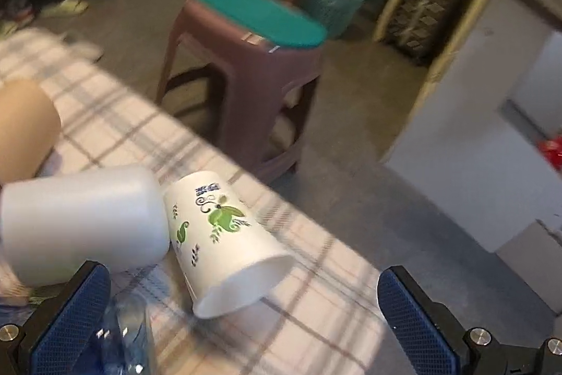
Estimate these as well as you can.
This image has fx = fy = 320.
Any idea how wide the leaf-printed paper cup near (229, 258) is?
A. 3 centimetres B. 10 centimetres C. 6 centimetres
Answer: C.
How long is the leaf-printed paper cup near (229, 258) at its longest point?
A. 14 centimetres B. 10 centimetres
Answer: B.
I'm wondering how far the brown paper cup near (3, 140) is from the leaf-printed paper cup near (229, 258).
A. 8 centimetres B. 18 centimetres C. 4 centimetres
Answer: B.
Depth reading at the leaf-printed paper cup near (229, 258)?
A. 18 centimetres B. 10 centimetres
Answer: A.
